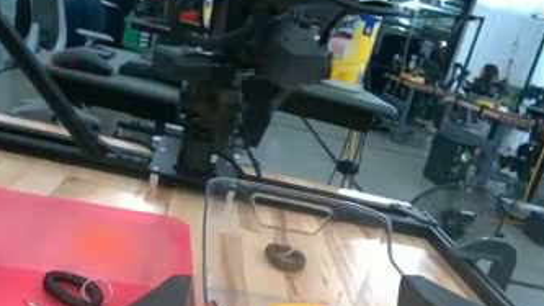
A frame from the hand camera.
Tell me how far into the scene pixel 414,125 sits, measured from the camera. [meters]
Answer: ~5.259 meters
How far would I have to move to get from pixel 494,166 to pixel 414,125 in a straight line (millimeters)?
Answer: ~948 millimeters
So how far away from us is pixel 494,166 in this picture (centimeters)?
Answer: ~454.5 centimeters
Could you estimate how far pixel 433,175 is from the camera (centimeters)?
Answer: ~465.3 centimeters
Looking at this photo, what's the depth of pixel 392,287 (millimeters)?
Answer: ~607 millimeters
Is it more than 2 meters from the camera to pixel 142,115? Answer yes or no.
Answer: no
